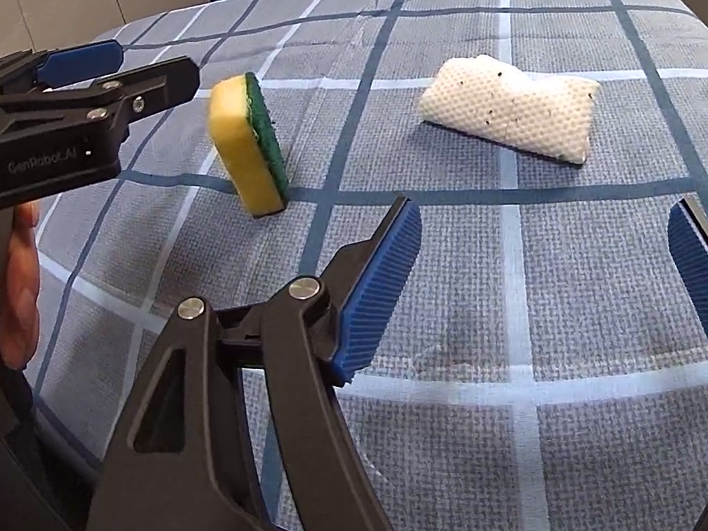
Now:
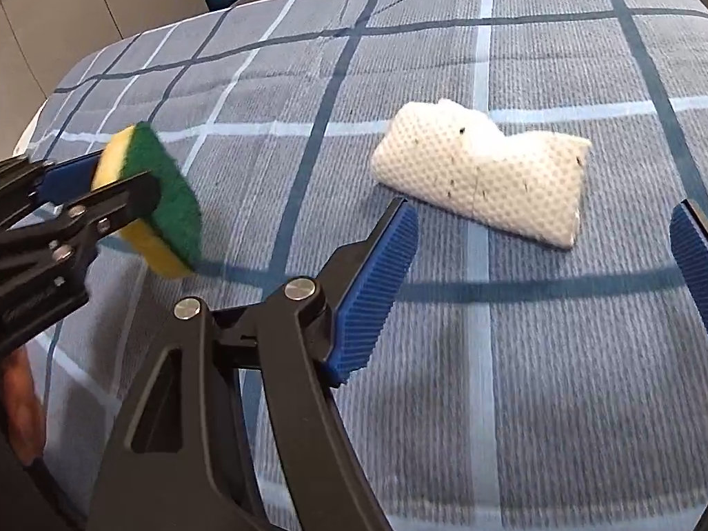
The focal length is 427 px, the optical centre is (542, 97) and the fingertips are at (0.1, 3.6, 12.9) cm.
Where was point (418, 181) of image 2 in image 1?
[461, 114]
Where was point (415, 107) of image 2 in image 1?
[457, 60]
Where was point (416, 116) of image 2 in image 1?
[459, 66]
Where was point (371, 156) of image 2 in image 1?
[419, 99]
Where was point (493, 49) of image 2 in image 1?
[513, 30]
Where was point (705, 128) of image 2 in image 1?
[685, 90]
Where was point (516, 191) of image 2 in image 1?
[542, 117]
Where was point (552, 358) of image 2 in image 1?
[571, 242]
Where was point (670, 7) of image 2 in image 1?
[659, 5]
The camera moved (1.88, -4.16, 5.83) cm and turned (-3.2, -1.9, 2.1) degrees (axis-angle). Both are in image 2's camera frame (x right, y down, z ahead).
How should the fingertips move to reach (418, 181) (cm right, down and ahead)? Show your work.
Same point in image 1: (461, 114)
Lens distortion: small
Corrected for the turn = (461, 114) rotated by (3.2, 1.9, -2.1) degrees = (476, 93)
Parallax in y = 93 - 181 = -88 px
Pixels from centre = 93 - 97 = -4 px
Depth = (focal length * move down - pixels from centre * move ahead) / parallax = (427 * (-4.16) - (-4) * 5.83) / (-88) = (-1776.32 - (-23.32)) / (-88) = -1753 / (-88) = 19.9 cm
Right of the camera ≈ -6.0 cm
Down from the camera ≈ 4.1 cm
Offset = (right, down, depth) - fingertips = (-6.0, 4.1, 19.9) - (0.1, 3.6, 12.9) = (-6.1, 0.5, 7.0) cm
Between the fingers? no
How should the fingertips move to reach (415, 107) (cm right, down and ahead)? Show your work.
Same point in image 1: (457, 60)
Lens distortion: small
Corrected for the turn = (457, 60) rotated by (3.2, 1.9, -2.1) degrees = (469, 39)
Parallax in y = 39 - 107 = -68 px
Pixels from centre = 39 - 97 = -58 px
Depth = (focal length * move down - pixels from centre * move ahead) / parallax = (427 * (-4.16) - (-58) * 5.83) / (-68) = (-1776.32 - (-338.14)) / (-68) = -1438.18 / (-68) = 21.1 cm
Right of the camera ≈ -6.5 cm
Down from the camera ≈ 0.5 cm
Offset = (right, down, depth) - fingertips = (-6.5, 0.5, 21.1) - (0.1, 3.6, 12.9) = (-6.6, -3.1, 8.2) cm
Between the fingers? no
